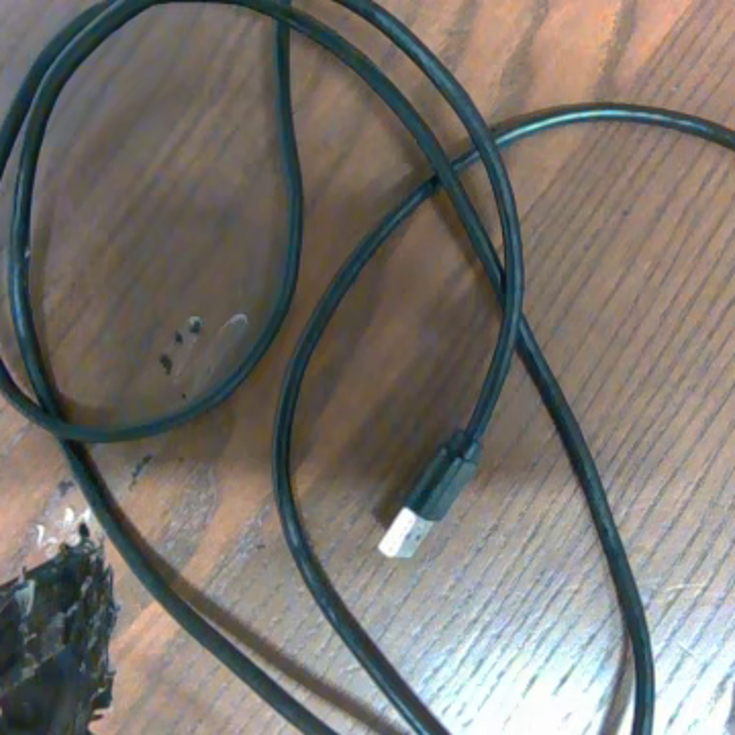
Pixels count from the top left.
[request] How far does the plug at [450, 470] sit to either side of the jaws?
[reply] Something like 0.005 metres right.
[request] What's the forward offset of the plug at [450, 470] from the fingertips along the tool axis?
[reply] Roughly 0.064 metres.
